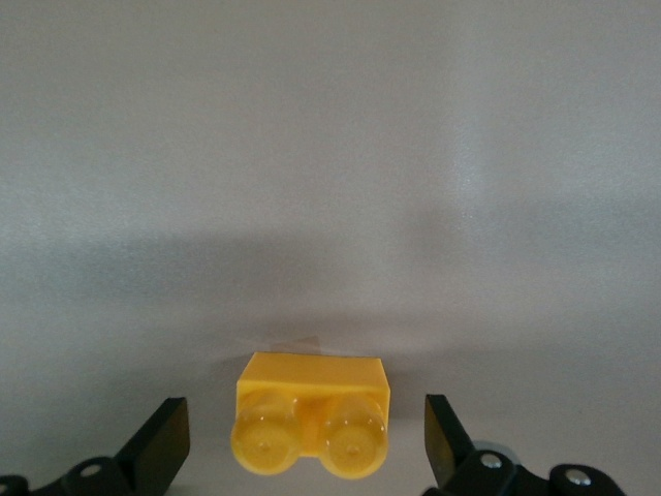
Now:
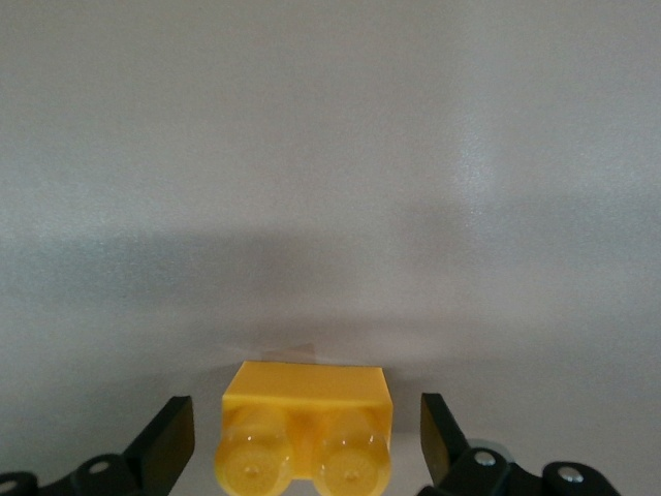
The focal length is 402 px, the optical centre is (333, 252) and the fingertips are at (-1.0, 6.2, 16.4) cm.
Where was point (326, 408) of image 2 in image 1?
[330, 393]
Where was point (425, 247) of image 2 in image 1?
[420, 248]
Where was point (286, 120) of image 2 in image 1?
[293, 131]
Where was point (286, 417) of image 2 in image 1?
[294, 400]
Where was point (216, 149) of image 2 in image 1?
[229, 158]
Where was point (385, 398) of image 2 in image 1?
[383, 384]
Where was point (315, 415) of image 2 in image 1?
[320, 399]
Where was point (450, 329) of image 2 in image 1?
[444, 323]
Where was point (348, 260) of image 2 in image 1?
[350, 260]
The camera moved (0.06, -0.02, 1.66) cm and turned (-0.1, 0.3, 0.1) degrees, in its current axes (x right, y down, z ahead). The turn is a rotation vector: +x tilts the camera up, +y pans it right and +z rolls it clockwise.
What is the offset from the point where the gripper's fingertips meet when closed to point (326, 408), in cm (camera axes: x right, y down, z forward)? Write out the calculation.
Match in image 1: (330, 393)
Lens distortion: small
With the camera's turn undone = (330, 393) rotated by (0.1, -0.3, -0.1) degrees = (328, 392)
Disparity in y = 392 − 408 = -16 px
Pixels from centre = 392 − 252 = 140 px
Depth = (focal length × move down − pixels from centre × move ahead) ÷ disparity = (402 × (-0.02) − 140 × 1.66) ÷ (-16) = (-8.04 − 232.4) ÷ (-16) = -240.44 ÷ (-16) = 15.0 cm
Right of the camera = (x − centre x) × depth ÷ focal length = (326 − 333) × 15.0 ÷ 402 = -0.3 cm
Down from the camera = (y − centre y) × depth ÷ focal length = (408 − 252) × 15.0 ÷ 402 = 5.8 cm
Offset = (right, down, depth) − fingertips = (-0.3, 5.8, 15.0) − (-1.0, 6.2, 16.4) = (0.7, -0.4, -1.4) cm
Would closing now pinch that exact spot? yes
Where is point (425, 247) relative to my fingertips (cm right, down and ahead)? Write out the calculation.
Match in image 1: (420, 248)
Lens distortion: small
With the camera's turn undone = (420, 248) rotated by (0.1, -0.3, -0.1) degrees = (418, 247)
Disparity in x = 418 − 425 = -7 px, too small to triangulate
Depth by eye ≈ 17.8 cm
Right of the camera = (x − centre x) × depth ÷ focal length = (425 − 333) × 17.8 ÷ 402 = 4.1 cm
Down from the camera = (y − centre y) × depth ÷ focal length = (247 − 252) × 17.8 ÷ 402 = -0.2 cm
Offset = (right, down, depth) − fingertips = (4.1, -0.2, 17.8) − (-1.0, 6.2, 16.4) = (5.1, -6.4, 1.4) cm
Would closing now pinch that exact spot? no
